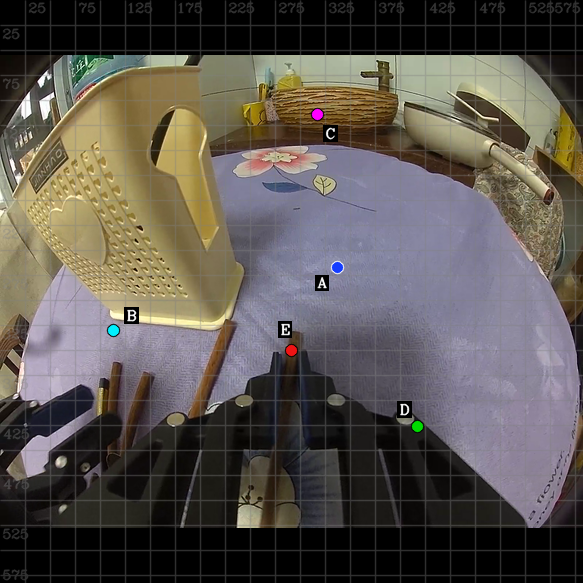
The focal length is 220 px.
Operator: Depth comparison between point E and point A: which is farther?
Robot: Point A
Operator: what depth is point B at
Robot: 15 cm
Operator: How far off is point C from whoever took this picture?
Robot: 41 cm
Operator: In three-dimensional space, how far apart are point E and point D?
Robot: 8 cm
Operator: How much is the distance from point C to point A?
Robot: 50 cm
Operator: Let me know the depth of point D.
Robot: 6 cm
